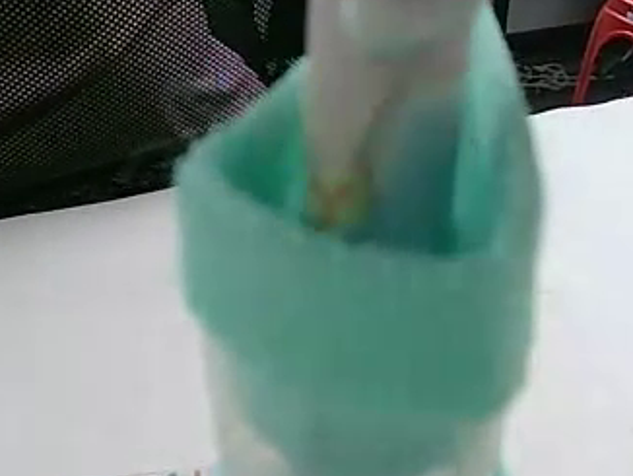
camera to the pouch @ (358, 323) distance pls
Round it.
7 centimetres

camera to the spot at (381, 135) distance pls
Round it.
8 centimetres

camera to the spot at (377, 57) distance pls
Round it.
7 centimetres

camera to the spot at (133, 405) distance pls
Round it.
36 centimetres

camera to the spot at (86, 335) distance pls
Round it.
40 centimetres

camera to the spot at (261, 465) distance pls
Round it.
8 centimetres

